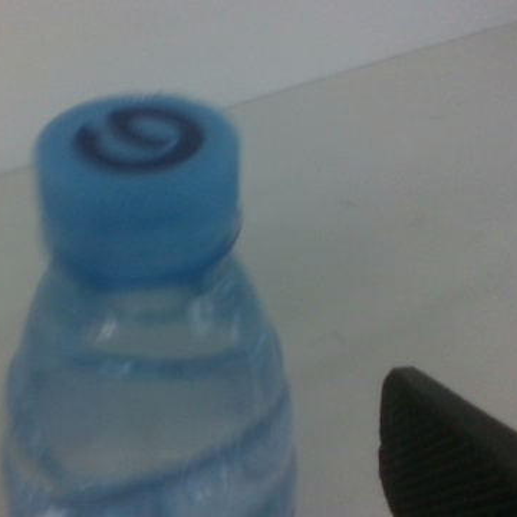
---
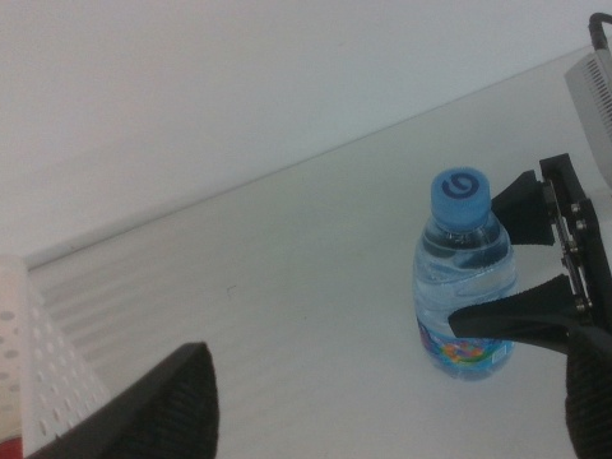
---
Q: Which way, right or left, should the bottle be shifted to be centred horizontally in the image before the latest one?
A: right
